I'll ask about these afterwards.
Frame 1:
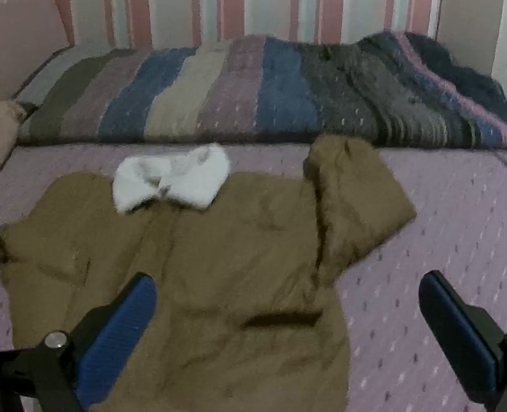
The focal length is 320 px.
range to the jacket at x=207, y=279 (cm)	44.4
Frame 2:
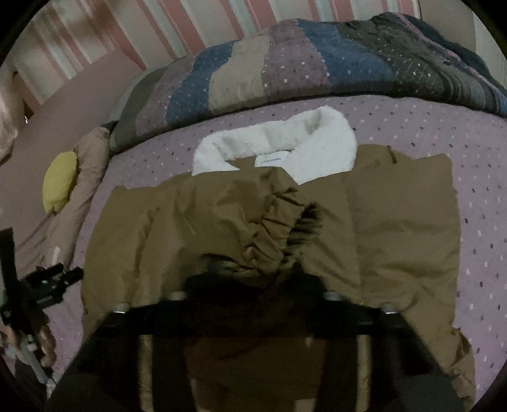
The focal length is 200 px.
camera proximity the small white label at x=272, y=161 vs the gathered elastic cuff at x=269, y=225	gathered elastic cuff
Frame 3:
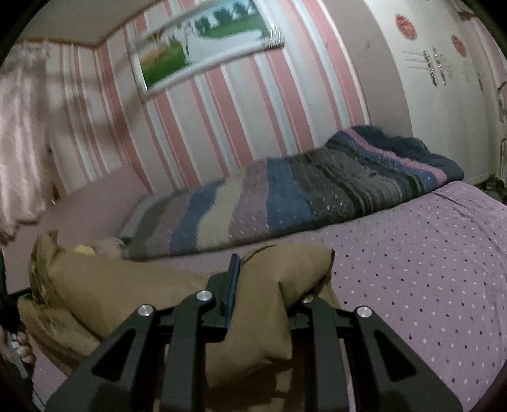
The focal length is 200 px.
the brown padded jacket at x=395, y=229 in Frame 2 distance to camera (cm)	14.4
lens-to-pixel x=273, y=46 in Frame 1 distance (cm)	127.8
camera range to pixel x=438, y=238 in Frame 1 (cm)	53.8
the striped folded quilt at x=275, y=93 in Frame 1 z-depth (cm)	89.9
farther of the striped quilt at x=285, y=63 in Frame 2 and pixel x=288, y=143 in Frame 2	striped quilt at x=285, y=63 in Frame 2
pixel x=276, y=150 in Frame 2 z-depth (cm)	30.7
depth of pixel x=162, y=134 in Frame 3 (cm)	153.9
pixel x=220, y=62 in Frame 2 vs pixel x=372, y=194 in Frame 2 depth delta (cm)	39.0
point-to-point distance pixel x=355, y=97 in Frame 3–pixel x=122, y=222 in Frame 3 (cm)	216.8
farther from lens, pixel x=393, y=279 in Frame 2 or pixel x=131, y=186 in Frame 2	pixel x=131, y=186 in Frame 2
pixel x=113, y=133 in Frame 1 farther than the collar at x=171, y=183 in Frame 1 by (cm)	21.4
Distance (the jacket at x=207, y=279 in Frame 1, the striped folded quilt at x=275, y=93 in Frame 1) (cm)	64.1
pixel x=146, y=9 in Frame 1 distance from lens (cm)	144.9
